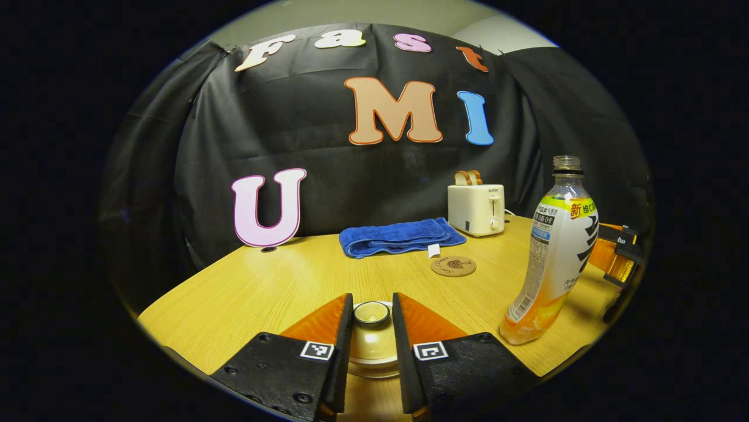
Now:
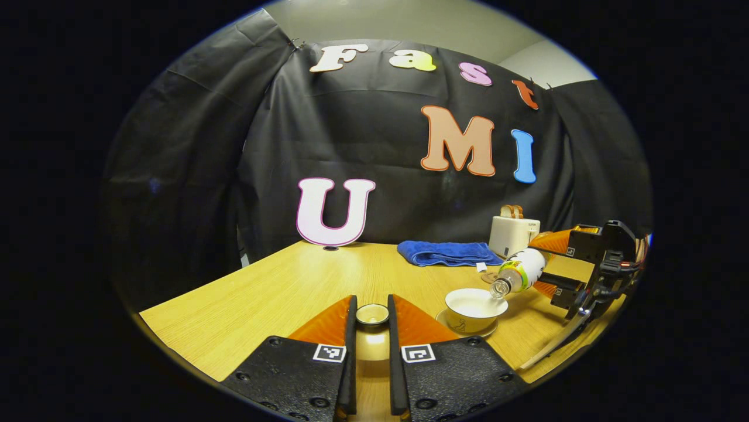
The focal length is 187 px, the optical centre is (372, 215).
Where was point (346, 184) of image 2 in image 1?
[276, 177]
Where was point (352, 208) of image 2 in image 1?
[285, 202]
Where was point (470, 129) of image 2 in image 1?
[405, 95]
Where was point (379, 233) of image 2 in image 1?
[320, 224]
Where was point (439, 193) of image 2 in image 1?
[378, 169]
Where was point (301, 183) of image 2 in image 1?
[233, 185]
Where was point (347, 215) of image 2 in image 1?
[280, 211]
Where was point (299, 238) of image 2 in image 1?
[240, 243]
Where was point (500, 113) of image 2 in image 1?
[442, 77]
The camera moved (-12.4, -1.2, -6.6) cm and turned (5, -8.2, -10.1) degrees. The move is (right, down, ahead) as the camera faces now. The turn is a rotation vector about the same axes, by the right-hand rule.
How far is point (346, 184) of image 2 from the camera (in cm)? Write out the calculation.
Match in image 1: (276, 177)
Lens distortion: too large to triangulate
Depth ≈ 69.4 cm
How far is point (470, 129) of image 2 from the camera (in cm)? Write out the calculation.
Match in image 1: (405, 95)
Lens distortion: too large to triangulate
Depth ≈ 64.0 cm
